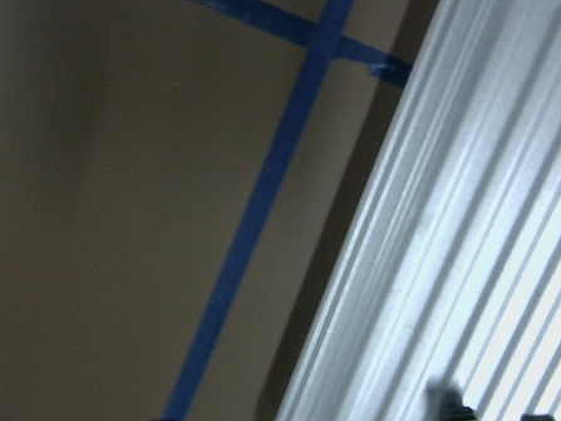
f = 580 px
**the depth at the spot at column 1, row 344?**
In camera coordinates, the spot at column 1, row 344 has a depth of 259 millimetres.

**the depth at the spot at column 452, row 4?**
In camera coordinates, the spot at column 452, row 4 has a depth of 205 millimetres.

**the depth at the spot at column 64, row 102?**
In camera coordinates, the spot at column 64, row 102 has a depth of 233 millimetres.

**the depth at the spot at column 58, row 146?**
In camera coordinates, the spot at column 58, row 146 has a depth of 238 millimetres.

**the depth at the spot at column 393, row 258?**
In camera coordinates, the spot at column 393, row 258 has a depth of 230 millimetres.

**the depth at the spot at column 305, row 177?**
In camera coordinates, the spot at column 305, row 177 has a depth of 233 millimetres.

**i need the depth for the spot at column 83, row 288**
The depth of the spot at column 83, row 288 is 252 millimetres.

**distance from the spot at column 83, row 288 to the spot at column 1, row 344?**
The segment joining the spot at column 83, row 288 and the spot at column 1, row 344 has a length of 46 millimetres.

